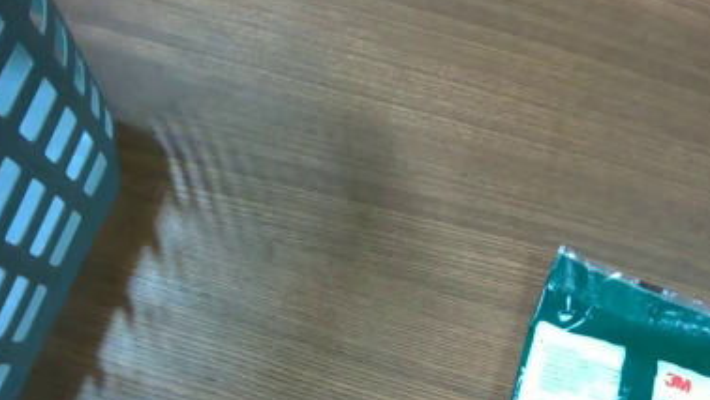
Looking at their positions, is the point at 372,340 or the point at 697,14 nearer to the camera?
the point at 372,340

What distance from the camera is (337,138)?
37.9 cm

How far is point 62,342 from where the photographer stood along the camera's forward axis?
0.341 meters

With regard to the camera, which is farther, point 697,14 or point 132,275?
point 697,14

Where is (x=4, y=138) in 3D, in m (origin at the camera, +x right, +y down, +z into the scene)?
(-0.122, -0.022, 0.239)

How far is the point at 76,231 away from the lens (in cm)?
32.0

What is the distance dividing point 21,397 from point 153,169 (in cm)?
13.4

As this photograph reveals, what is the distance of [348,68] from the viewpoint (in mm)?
395

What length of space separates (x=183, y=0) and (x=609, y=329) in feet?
1.084

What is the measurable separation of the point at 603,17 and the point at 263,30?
230 millimetres

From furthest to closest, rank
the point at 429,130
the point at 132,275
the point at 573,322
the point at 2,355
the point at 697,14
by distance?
the point at 697,14 > the point at 429,130 > the point at 132,275 > the point at 573,322 > the point at 2,355

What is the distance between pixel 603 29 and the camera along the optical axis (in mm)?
405

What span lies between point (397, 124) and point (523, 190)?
0.288 feet

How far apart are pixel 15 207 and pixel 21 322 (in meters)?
0.065

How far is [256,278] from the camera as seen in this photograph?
0.351 meters

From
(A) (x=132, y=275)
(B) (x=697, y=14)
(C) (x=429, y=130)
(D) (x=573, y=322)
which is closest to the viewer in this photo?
(D) (x=573, y=322)

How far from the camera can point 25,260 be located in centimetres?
27.7

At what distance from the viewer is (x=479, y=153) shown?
37.5 cm

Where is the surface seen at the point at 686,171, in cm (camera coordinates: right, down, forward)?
(21.6, -1.9, 37.0)

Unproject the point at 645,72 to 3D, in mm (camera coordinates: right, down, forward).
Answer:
(198, -88, 394)

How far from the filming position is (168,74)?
39.4cm

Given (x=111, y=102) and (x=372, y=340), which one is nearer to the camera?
(x=372, y=340)

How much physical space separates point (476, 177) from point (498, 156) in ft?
0.068
